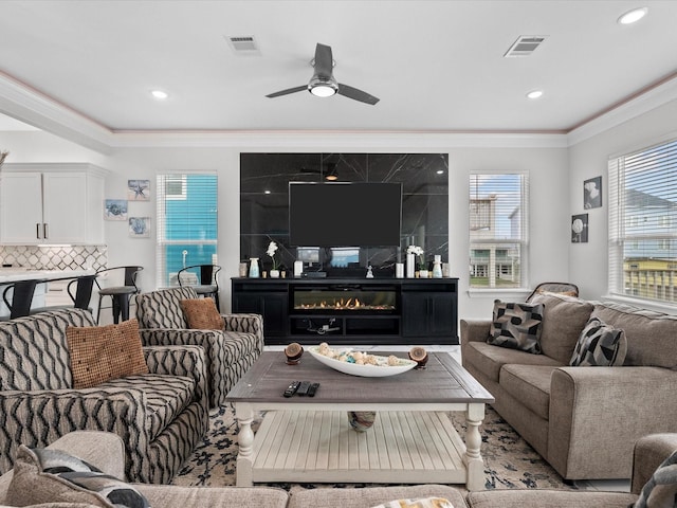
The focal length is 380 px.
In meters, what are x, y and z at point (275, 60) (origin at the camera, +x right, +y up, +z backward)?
(-0.55, 1.67, -3.26)

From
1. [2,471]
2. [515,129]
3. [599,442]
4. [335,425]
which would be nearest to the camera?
[2,471]

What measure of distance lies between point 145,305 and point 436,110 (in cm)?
367

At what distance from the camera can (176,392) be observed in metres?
2.04

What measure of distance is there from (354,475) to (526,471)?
3.24 feet

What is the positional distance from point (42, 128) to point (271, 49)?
2975 mm

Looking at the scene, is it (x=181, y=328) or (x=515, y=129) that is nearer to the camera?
(x=181, y=328)

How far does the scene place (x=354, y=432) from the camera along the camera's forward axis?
218cm

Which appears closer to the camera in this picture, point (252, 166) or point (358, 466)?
point (358, 466)

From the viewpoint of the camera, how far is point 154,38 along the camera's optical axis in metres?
2.92

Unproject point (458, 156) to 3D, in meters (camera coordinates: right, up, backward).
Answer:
(1.69, 1.38, -5.29)

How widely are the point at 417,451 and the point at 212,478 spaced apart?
109cm

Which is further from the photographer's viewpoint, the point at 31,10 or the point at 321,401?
the point at 31,10

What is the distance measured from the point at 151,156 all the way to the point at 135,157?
223 mm

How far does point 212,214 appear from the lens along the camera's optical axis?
5328 mm

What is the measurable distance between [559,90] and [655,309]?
242 cm

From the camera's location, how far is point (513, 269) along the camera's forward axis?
5.36m

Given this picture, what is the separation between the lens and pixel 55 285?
5.21 meters

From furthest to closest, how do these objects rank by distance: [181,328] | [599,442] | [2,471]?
[181,328] > [599,442] > [2,471]

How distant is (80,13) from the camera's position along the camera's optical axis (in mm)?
2613

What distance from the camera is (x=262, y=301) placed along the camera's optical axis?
4.95 meters

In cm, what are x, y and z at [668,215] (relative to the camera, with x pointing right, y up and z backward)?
(323, 38, -369)

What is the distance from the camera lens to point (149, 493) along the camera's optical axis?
3.65ft
